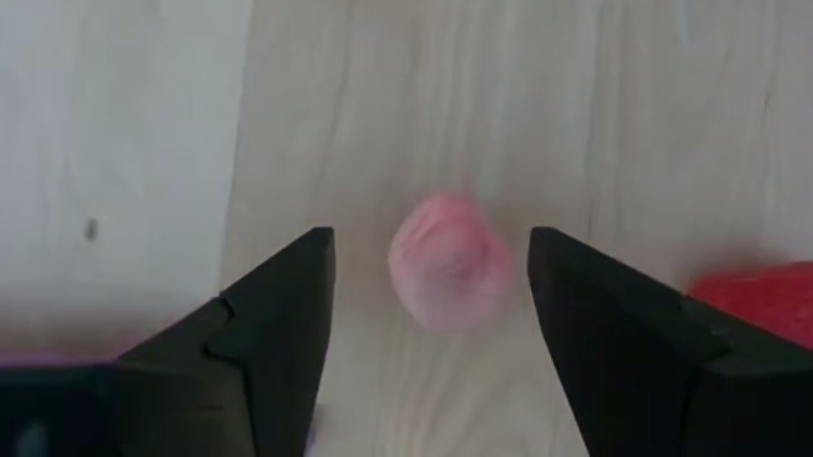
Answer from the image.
[request] How much lateral travel brings the tool tip in line with the red strawberry at column 783, row 311? Use meters. Answer in a sentence.
[reply] The TCP must translate sideways to align with the red strawberry at column 783, row 311, by 0.079 m right.
[request] How far does the hand need to go straight ahead to be even with the red strawberry at column 783, row 311? Use meters. Answer in a sentence.
[reply] Counting only the direction the gripper points, the red strawberry at column 783, row 311 is ahead of the jaw tips by 0.005 m.
[request] Using the camera on the wrist, should the hand be nudged up or down to point right at the red strawberry at column 783, row 311? Answer in a sentence.
[reply] In my own camera frame, to point at the red strawberry at column 783, row 311 I have to go down.
